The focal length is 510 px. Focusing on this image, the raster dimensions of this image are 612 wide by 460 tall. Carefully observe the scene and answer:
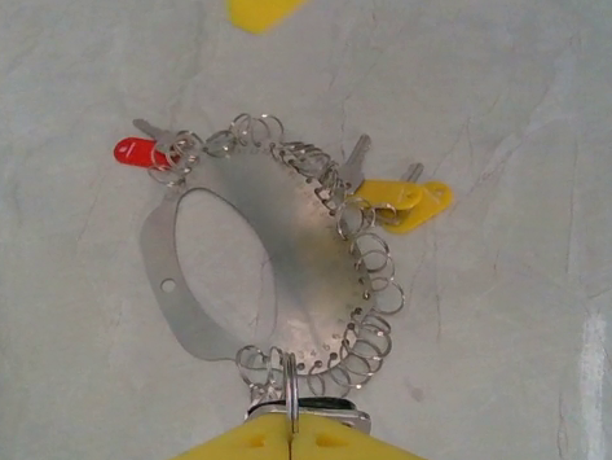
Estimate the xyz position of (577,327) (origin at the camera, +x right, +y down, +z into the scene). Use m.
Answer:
(0.143, 0.051, 0.270)

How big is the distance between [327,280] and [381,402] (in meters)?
0.073

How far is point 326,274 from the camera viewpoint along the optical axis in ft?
0.959

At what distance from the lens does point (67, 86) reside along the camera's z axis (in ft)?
1.281

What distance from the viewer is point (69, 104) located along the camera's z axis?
0.380m

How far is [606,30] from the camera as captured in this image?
387mm

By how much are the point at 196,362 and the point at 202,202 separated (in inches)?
4.12

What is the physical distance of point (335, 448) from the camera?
76 millimetres

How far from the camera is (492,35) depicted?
391mm

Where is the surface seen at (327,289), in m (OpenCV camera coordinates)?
(0.012, 0.034, 0.288)

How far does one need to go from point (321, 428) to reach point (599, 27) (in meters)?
0.416

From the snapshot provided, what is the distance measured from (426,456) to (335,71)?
0.267 meters

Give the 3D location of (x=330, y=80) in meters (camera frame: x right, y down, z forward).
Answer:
(0.018, -0.108, 0.376)

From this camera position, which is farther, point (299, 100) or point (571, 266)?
point (299, 100)

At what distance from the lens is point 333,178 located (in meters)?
0.328

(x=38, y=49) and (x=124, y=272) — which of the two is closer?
(x=124, y=272)

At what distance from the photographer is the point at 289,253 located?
0.301m

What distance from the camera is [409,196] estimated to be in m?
0.306

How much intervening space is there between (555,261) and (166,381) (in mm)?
226

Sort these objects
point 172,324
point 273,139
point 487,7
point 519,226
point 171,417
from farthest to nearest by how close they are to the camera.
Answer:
point 487,7 → point 273,139 → point 519,226 → point 172,324 → point 171,417

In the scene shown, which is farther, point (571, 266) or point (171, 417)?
point (571, 266)

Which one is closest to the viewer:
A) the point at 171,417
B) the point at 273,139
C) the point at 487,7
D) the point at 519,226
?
the point at 171,417

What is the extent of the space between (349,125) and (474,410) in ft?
0.649
